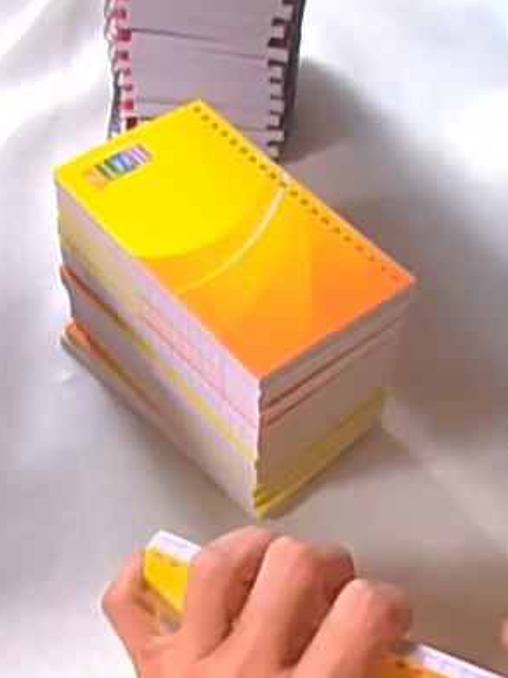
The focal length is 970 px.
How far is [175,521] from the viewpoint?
0.420 meters

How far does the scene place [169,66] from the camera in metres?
0.505

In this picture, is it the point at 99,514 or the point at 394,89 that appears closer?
the point at 99,514

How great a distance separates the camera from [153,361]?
0.413 metres

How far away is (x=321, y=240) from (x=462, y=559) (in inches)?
5.88

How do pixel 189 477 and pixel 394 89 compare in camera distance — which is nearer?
pixel 189 477

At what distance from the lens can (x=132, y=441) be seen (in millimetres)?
436

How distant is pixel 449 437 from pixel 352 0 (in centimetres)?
34.4

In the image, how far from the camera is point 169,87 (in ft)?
1.687

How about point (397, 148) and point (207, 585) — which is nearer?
point (207, 585)

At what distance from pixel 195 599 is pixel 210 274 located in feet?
0.400

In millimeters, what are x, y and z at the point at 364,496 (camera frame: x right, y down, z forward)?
(48, 69, 437)

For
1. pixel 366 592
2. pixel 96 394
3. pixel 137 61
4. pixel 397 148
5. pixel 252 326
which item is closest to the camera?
pixel 366 592

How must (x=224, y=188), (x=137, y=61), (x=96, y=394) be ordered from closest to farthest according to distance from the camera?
(x=224, y=188) → (x=96, y=394) → (x=137, y=61)

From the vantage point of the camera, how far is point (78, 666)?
37.6cm

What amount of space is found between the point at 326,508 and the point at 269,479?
38mm

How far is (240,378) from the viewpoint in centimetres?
35.7

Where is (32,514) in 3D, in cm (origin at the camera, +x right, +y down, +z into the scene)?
(-9.4, 7.4, 40.9)

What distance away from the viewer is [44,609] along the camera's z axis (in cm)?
38.7

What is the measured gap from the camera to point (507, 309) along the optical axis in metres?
0.511

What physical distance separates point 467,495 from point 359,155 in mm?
218

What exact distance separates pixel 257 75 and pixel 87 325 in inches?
6.41

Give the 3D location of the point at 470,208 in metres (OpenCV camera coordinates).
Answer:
(0.120, -0.073, 0.555)
